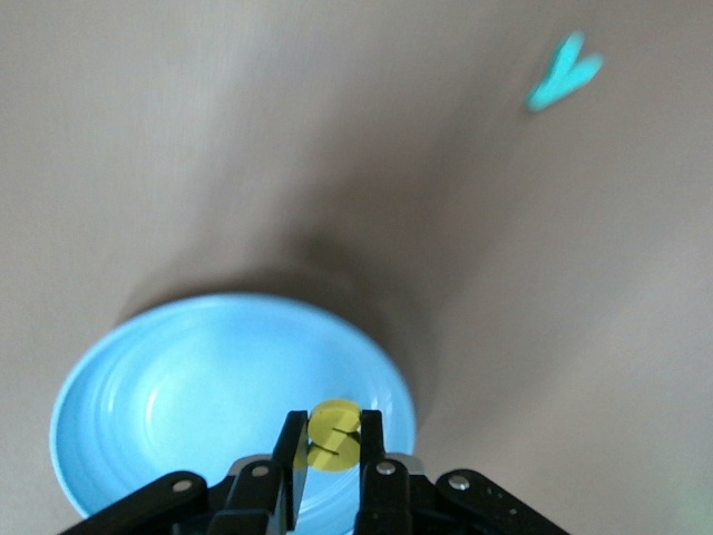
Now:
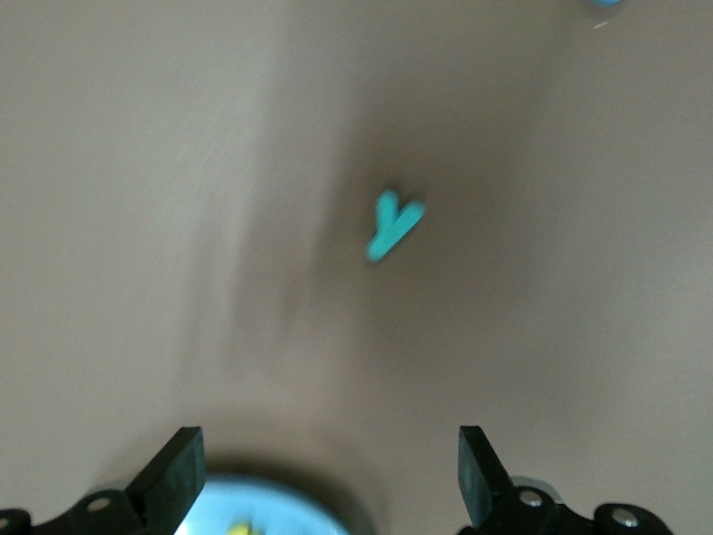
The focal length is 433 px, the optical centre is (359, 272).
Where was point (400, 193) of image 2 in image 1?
[585, 40]
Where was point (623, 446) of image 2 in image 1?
[664, 381]
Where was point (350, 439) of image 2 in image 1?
[432, 301]
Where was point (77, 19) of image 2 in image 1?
out of view
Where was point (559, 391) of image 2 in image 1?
[635, 309]
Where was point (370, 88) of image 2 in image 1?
out of view
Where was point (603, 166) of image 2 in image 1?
out of view
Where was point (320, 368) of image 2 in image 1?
[434, 212]
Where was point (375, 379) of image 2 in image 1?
[482, 242]
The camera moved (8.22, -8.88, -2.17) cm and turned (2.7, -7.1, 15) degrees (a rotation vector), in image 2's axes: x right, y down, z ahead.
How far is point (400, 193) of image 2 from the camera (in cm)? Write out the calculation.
Same point in image 1: (585, 40)
Lens distortion: small
Without the rotation = (585, 40) rotated by (-2.7, 7.1, -15) degrees = (580, -8)
Shift in y = -8 - 193 = -201 px
Pixels from centre = -8 - 272 = -280 px
Depth = (focal length * move down - pixels from centre * move ahead) / shift = (433 * (-8.88) - (-280) * (-2.17)) / (-201) = (-3845.04 - 607.6) / (-201) = -4452.64 / (-201) = 22.2 cm
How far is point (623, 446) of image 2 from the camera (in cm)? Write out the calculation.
Same point in image 1: (664, 381)
Lens distortion: small
Without the rotation = (664, 381) rotated by (-2.7, 7.1, -15) degrees = (779, 315)
Shift in x = 779 - 623 = 156 px
Pixels from centre = 779 - 359 = 420 px
Depth = (focal length * move right - pixels from centre * move ahead) / shift = (433 * 8.22 - 420 * (-2.17)) / 156 = (3559.26 - (-911.4)) / 156 = 4470.66 / 156 = 28.7 cm
